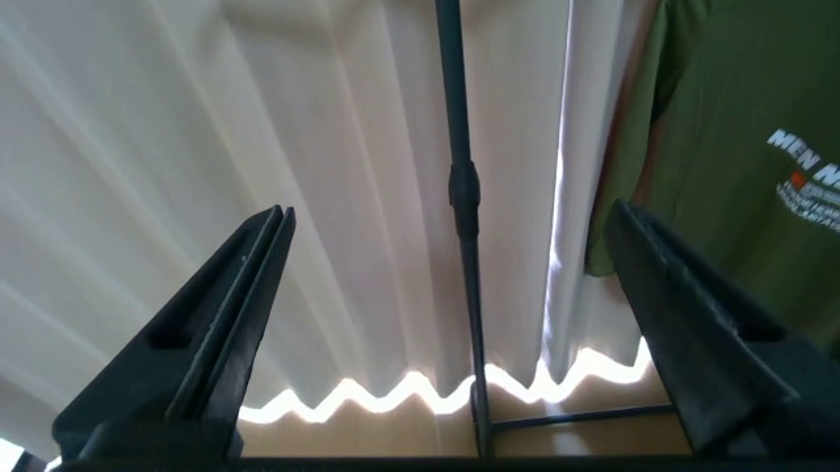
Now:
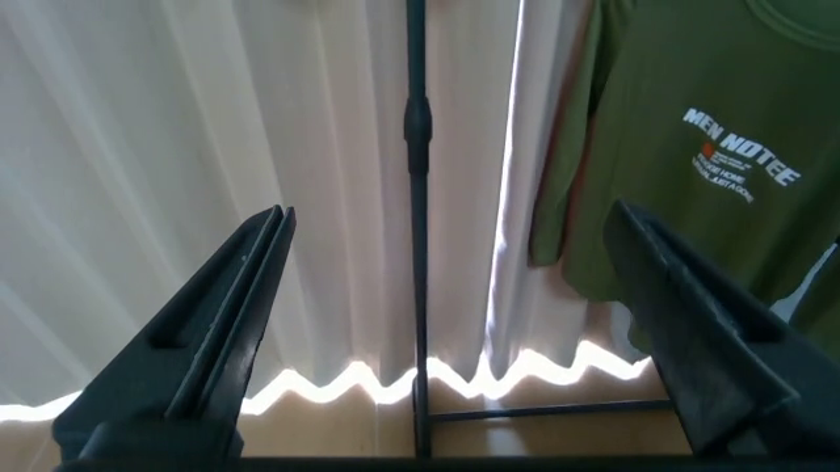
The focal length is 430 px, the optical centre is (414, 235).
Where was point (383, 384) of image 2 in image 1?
[441, 395]
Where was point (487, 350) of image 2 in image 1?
[545, 357]
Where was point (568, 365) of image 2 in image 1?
[631, 364]
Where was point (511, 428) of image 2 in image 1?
[574, 433]
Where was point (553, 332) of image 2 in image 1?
[613, 334]
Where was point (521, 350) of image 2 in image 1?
[580, 353]
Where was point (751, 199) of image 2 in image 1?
out of view
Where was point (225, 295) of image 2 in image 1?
on the gripper
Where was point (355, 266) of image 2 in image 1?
[403, 291]
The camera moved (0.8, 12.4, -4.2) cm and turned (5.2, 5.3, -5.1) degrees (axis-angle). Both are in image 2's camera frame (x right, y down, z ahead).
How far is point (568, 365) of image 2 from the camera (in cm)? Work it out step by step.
Match in image 1: (631, 364)
Lens distortion: small
Without the rotation = (631, 364) rotated by (-5.2, -5.3, 5.1) degrees = (576, 419)
Shift in y = 419 − 365 = 54 px
Pixels from centre = 419 − 235 = 184 px
Depth = (focal length × move down − pixels from centre × move ahead) ÷ shift = (430 × 12.4 − 184 × (-4.2)) ÷ 54 = (5332 − (-772.8)) ÷ 54 = 6104.8 ÷ 54 = 113.1 cm
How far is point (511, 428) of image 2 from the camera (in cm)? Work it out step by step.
Match in image 1: (574, 433)
Lens distortion: small
Without the rotation = (574, 433) rotated by (-5.2, -5.3, 5.1) degrees = (517, 488)
Shift in y = 488 − 428 = 60 px
Pixels from centre = 488 − 235 = 253 px
Depth = (focal length × move down − pixels from centre × move ahead) ÷ shift = (430 × 12.4 − 253 × (-4.2)) ÷ 60 = (5332 − (-1062.6)) ÷ 60 = 6394.6 ÷ 60 = 106.6 cm
